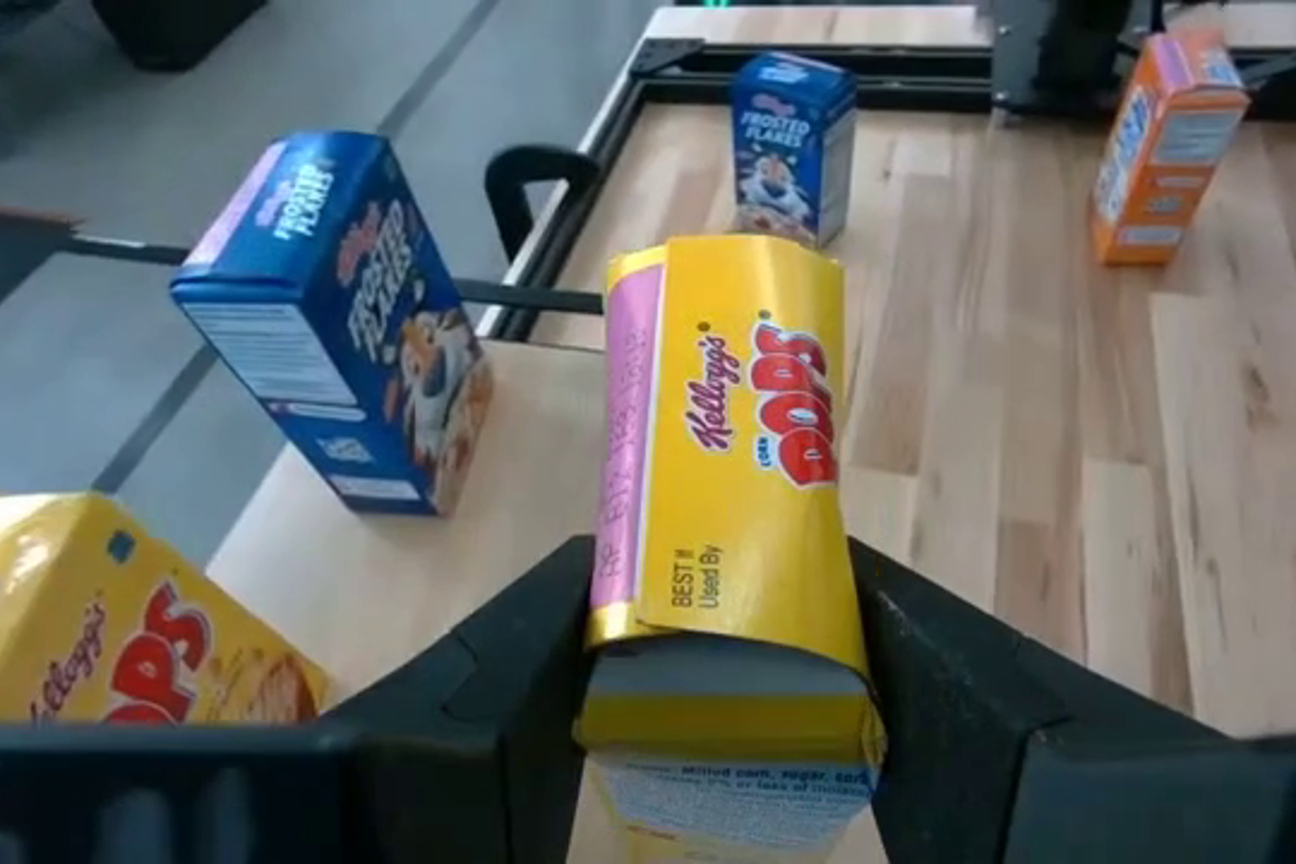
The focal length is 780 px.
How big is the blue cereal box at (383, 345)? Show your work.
Actual span ≈ 12.5 cm
Opposite edges: (247, 181), (472, 453)
Span in pixels = √((472 - 247)² + (453 - 181)²) = 353 px
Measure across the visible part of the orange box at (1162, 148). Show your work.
Actual span ≈ 6.8 cm
Opposite edges: (1114, 129), (1212, 168)
Span in pixels = √((1212 - 1114)² + (168 - 129)²) = 105 px
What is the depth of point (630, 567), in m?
0.08
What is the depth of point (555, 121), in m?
2.38
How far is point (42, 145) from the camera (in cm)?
276.1
